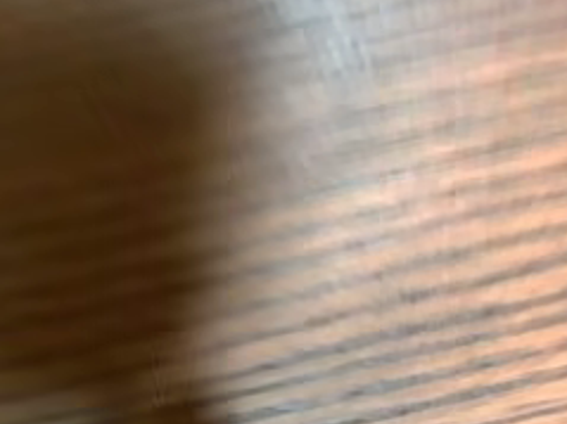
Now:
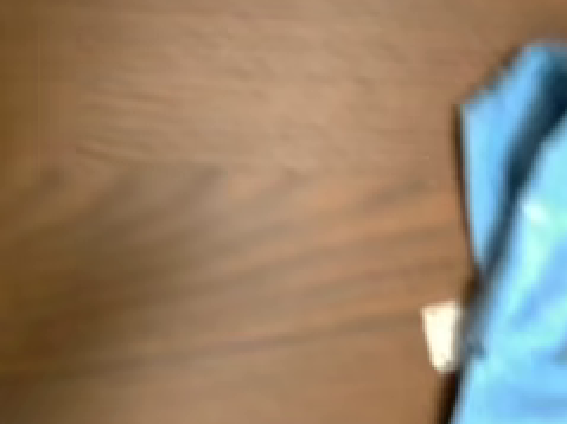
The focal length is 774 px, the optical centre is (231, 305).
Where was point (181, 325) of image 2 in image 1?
out of view
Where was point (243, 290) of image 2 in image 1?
out of view
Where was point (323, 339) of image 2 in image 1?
out of view
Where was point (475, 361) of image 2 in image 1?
out of view
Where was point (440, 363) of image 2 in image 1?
out of view
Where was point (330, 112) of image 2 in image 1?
out of view
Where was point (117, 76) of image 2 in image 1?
out of view
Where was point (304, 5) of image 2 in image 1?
out of view
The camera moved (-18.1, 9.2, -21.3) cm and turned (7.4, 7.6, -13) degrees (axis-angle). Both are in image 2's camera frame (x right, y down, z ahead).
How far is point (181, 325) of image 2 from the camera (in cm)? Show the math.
Same point in image 1: out of view, so can't triangulate
Depth ~ 30.7 cm
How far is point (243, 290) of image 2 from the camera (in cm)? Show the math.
Same point in image 1: out of view, so can't triangulate
Depth ~ 30.9 cm
